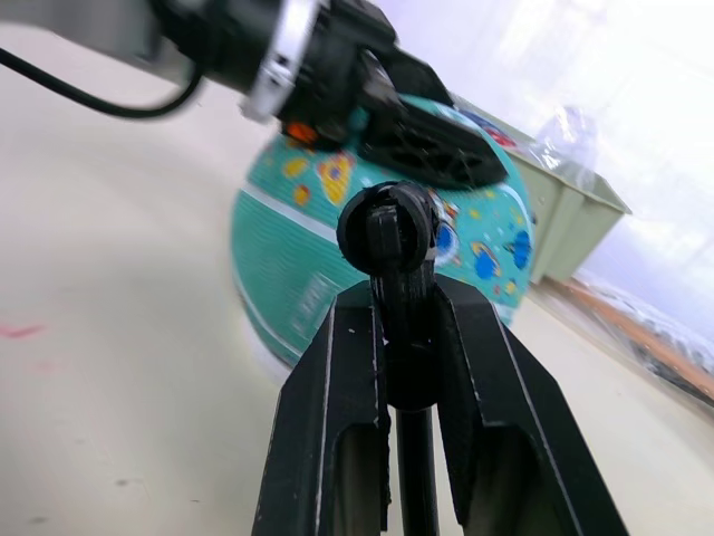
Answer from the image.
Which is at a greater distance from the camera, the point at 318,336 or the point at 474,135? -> the point at 474,135
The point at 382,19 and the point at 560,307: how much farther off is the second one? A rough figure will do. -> about 280 mm
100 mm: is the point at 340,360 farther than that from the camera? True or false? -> false
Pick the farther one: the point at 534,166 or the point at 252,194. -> the point at 534,166
